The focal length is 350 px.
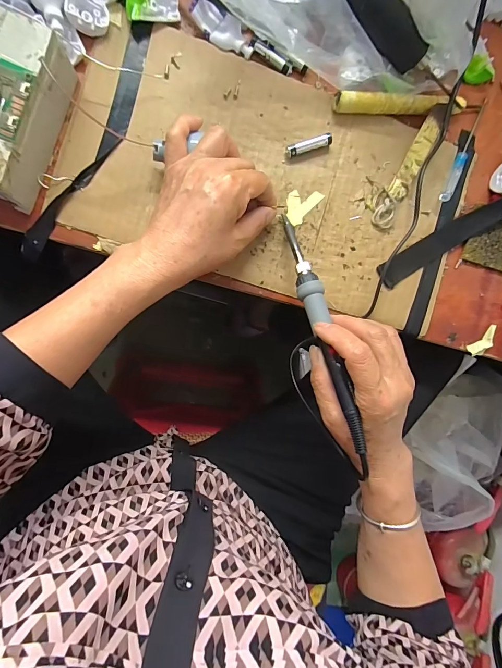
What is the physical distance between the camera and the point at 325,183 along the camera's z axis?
32.9 cm

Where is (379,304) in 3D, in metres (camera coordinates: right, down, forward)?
(0.125, -0.029, 0.340)

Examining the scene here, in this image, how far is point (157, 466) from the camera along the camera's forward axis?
0.351 m

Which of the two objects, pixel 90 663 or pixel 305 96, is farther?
pixel 305 96

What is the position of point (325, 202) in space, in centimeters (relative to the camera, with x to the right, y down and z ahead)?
(7.1, -12.5, 33.0)

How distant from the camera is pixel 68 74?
281 millimetres

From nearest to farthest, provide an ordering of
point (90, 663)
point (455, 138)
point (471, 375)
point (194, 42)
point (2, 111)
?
1. point (90, 663)
2. point (2, 111)
3. point (194, 42)
4. point (455, 138)
5. point (471, 375)

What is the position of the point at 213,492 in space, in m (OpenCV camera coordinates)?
(-0.038, 0.160, 0.350)

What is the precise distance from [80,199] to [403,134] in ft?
0.989

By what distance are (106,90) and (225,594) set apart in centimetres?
38.3

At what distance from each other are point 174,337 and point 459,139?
0.857 metres

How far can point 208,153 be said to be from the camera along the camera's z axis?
0.269 metres

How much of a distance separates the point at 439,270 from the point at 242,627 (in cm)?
33.6

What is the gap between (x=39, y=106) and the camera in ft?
0.856

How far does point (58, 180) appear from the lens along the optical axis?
0.293m

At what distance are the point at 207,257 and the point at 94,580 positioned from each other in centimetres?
20.7

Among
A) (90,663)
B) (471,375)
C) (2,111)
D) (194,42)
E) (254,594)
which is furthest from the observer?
(471,375)

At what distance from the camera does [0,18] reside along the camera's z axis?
24.2 centimetres

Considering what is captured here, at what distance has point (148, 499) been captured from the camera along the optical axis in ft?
0.979

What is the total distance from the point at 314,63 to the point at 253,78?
0.184 feet

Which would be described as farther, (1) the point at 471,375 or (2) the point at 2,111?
(1) the point at 471,375

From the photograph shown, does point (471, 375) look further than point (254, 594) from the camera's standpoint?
Yes

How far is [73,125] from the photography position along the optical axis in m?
0.293
